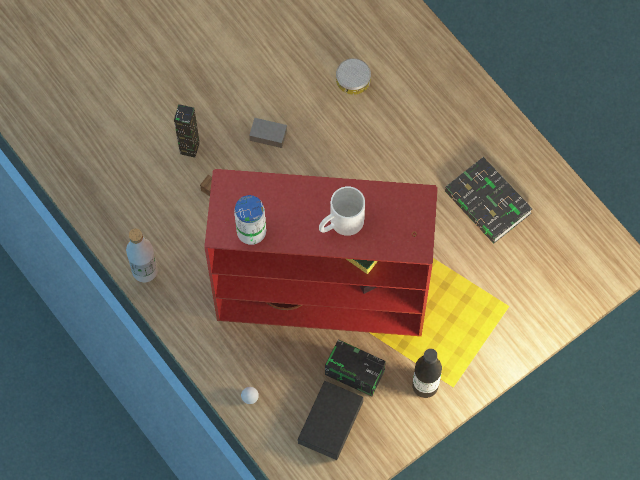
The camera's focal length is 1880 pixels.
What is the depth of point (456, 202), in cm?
444.2
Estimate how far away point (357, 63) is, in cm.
454.3
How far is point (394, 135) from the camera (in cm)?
451.3
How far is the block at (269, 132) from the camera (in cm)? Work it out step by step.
Physical span ≈ 8.2 cm
Edge pixels: (251, 128), (284, 136)
Span in the image = sqrt((284 - 251)^2 + (136 - 128)^2) = 34 px
Distance from the camera = focal length * physical span / span in the image = 1880 * 8.2 / 34 = 453.4 cm
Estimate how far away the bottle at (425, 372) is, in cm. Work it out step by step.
Physical span ≈ 5.7 cm
Edge pixels: (414, 370), (440, 375)
Span in the image = sqrt((440 - 414)^2 + (375 - 370)^2) = 26 px
Distance from the camera = focal length * physical span / span in the image = 1880 * 5.7 / 26 = 412.2 cm
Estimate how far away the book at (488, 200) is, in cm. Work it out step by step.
Physical span ≈ 17.8 cm
Edge pixels: (463, 173), (513, 227)
Span in the image = sqrt((513 - 463)^2 + (227 - 173)^2) = 74 px
Distance from the camera = focal length * physical span / span in the image = 1880 * 17.8 / 74 = 452.2 cm
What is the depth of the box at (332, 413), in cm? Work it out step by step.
Physical span ≈ 15.5 cm
Edge pixels: (316, 451), (344, 389)
Span in the image = sqrt((344 - 316)^2 + (451 - 389)^2) = 68 px
Distance from the camera = focal length * physical span / span in the image = 1880 * 15.5 / 68 = 428.5 cm
